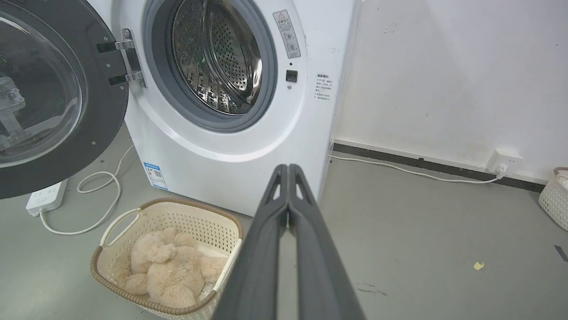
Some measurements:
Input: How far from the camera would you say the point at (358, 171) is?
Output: Its depth is about 97.9 cm.
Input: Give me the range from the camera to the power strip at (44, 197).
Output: The camera is 74.8 cm from the power strip at (44, 197).
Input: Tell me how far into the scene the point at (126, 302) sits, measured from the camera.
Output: It's 51.4 cm away.
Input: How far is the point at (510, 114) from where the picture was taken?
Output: 77.4 cm, roughly.
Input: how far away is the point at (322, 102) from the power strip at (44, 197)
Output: About 102.5 cm.
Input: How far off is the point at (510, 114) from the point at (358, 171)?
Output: 59.3 cm or so.
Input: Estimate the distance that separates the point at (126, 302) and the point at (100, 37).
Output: Just about 62.0 cm.
